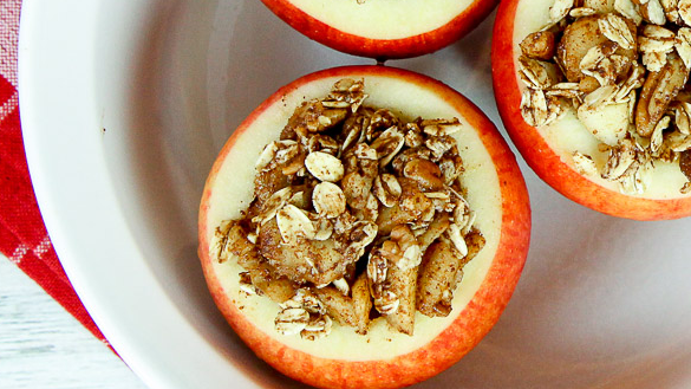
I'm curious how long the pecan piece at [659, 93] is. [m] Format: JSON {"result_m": 0.020}
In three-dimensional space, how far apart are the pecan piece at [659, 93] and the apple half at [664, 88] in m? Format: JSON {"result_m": 0.002}
